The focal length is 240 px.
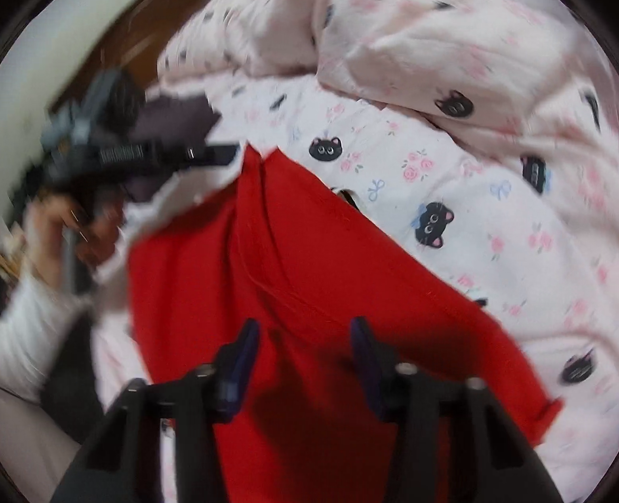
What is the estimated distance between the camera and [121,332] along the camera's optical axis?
208 millimetres

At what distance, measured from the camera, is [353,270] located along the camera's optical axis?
15.1cm

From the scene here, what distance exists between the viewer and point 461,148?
15.3cm

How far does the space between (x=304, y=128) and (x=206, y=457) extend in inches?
10.85

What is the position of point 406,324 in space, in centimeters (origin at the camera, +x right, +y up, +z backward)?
(5.4, -4.0, -12.3)

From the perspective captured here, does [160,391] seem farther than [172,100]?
No

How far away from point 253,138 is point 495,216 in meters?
0.290

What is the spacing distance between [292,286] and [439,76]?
19.0 centimetres

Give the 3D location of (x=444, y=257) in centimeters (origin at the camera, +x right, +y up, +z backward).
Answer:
(9.0, -0.3, -14.5)

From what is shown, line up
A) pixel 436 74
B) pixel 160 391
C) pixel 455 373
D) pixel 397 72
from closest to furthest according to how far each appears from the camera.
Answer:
1. pixel 160 391
2. pixel 455 373
3. pixel 436 74
4. pixel 397 72

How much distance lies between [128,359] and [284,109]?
36.3 centimetres

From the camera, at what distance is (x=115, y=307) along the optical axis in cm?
22.9

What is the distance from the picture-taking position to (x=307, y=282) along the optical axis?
0.157 meters

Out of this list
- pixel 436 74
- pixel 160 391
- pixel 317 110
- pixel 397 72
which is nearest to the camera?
pixel 160 391

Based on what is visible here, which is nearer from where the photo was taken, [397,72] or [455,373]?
[455,373]

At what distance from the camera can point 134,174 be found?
0.448 ft

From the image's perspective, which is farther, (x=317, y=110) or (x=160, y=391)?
(x=317, y=110)

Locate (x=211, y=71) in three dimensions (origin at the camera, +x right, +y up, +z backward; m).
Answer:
(-0.252, 0.473, -0.470)

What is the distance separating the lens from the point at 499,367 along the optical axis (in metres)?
0.091

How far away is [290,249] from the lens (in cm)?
17.1

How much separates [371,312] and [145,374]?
0.218 meters

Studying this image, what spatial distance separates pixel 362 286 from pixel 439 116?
0.159 metres

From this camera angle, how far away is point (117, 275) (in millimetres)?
253
